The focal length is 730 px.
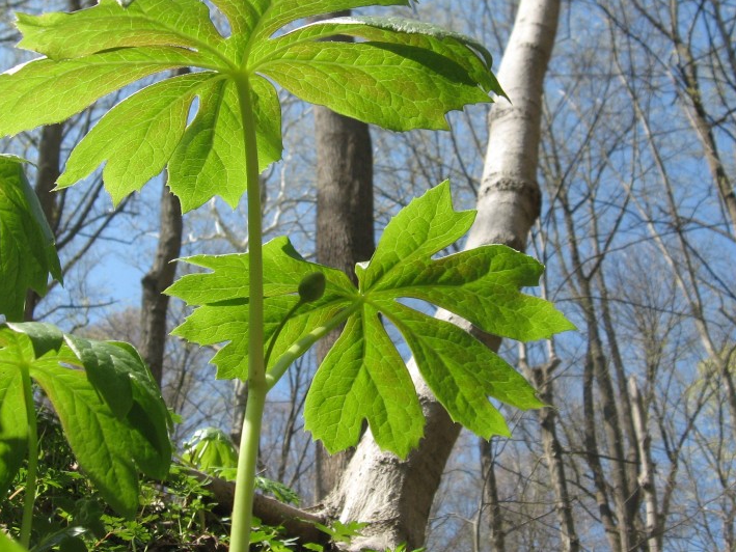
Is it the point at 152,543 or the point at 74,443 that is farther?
the point at 152,543

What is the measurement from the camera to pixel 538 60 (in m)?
1.94

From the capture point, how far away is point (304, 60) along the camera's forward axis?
73 cm

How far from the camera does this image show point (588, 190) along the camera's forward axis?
23.4ft

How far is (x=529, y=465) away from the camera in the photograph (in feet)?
33.6

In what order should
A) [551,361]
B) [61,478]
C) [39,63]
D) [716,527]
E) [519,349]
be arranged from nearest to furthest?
[39,63] < [61,478] < [551,361] < [519,349] < [716,527]

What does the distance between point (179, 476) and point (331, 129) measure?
2300 mm

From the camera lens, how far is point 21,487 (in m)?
1.11

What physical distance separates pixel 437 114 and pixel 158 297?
153 inches

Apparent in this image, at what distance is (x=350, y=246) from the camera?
3.05 m

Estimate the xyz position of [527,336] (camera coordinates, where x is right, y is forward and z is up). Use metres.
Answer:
(0.16, 0.75, -0.06)

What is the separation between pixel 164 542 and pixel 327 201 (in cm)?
211

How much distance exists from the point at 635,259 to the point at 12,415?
10.5 metres

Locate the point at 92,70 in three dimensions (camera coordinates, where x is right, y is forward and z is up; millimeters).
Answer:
(-264, 695, 198)

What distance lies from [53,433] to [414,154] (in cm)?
686

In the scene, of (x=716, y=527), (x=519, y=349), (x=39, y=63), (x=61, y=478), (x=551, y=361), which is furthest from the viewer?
(x=716, y=527)

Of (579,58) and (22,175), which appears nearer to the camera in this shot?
(22,175)

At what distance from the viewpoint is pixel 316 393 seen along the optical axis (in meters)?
0.82

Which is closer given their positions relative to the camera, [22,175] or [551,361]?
[22,175]

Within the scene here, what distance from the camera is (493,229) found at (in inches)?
60.5

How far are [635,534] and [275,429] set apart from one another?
25.8ft

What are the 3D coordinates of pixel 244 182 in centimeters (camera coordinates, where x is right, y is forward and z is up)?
(-14, 83, 11)

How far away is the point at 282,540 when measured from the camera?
1273mm
